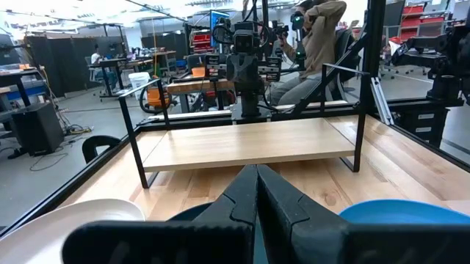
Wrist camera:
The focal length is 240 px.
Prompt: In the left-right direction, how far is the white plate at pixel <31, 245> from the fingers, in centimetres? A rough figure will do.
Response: From here, 30 centimetres to the left.

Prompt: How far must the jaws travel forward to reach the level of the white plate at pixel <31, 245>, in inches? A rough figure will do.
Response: Still 6 inches.

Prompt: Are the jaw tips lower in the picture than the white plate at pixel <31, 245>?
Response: No.

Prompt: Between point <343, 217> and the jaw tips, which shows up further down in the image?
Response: Point <343, 217> is further down in the image.

